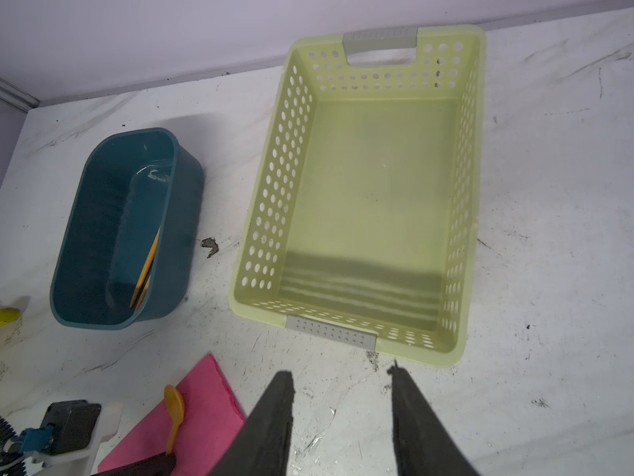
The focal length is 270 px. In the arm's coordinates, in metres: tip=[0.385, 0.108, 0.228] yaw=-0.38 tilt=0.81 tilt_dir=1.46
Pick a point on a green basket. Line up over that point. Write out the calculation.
Green basket: at (354, 268)
Where the gripper would land: (378, 347)
Offset right in the image ≈ -0.035 m
Offset up in the image ≈ 0.073 m
Image right, in the arm's axes = (cos(yaw), sin(yaw)) = (cos(-0.38), sin(-0.38)) = (0.929, -0.371)
Image up, in the arm's axes = (-sin(yaw), cos(yaw)) = (0.371, 0.929)
Move = offset right × image right + offset up × image up = -0.035 × (0.929, -0.371) + 0.073 × (0.371, 0.929) = (-0.005, 0.081) m
Goal = tip + move = (0.385, 0.108) + (-0.005, 0.081) = (0.380, 0.189) m
Length of the move = √((-0.005)² + 0.081²) = 0.081 m
Already lined up (within 0.02 m)? 0.081 ≥ 0.02, so no
